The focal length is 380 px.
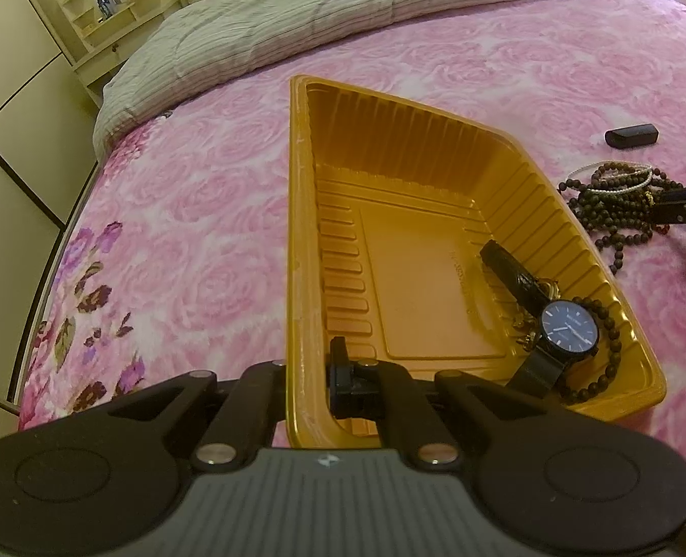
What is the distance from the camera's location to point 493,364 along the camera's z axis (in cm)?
21.0

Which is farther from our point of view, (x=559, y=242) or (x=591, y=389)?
(x=559, y=242)

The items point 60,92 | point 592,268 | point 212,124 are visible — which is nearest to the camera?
point 592,268

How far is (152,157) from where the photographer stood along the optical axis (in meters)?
0.548

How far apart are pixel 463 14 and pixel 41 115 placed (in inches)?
70.63

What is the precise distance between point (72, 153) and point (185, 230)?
162.9 centimetres

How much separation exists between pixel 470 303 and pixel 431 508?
0.201 meters

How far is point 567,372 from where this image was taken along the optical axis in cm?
19.6

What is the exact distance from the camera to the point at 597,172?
292mm

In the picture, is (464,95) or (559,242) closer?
(559,242)

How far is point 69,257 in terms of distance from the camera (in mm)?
459

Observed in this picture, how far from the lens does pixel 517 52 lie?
1.509ft

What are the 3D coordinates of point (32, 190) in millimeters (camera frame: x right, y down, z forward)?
(-1319, -351, 1172)

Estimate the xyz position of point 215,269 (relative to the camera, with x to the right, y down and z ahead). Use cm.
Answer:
(-12.3, -0.8, 35.3)

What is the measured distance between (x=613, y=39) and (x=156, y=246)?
2.604 ft

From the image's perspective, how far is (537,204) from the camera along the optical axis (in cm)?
25.6

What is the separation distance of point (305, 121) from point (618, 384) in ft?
0.764

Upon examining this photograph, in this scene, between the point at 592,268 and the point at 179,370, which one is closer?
the point at 592,268

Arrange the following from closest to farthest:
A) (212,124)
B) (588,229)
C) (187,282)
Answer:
(588,229)
(187,282)
(212,124)

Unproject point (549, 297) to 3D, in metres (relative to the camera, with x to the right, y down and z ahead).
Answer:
(0.130, 0.013, 0.212)

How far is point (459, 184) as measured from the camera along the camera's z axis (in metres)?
0.316

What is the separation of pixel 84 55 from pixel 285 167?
195.8 cm

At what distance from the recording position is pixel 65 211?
53.78 inches
